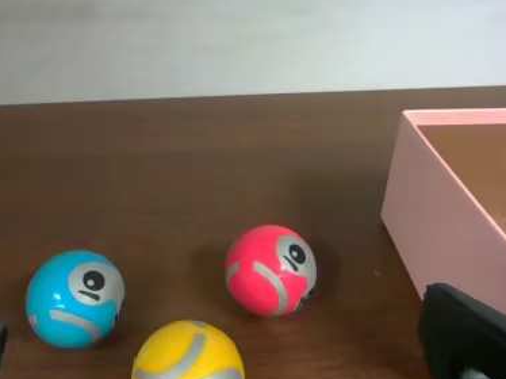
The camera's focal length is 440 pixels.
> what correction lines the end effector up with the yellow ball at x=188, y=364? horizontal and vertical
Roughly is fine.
Left 1 cm / down 11 cm.
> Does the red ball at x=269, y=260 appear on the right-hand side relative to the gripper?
Yes.
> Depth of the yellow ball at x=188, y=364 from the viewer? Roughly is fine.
Approx. 21 cm.
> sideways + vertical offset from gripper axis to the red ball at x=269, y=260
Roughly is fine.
Right 3 cm / down 11 cm.
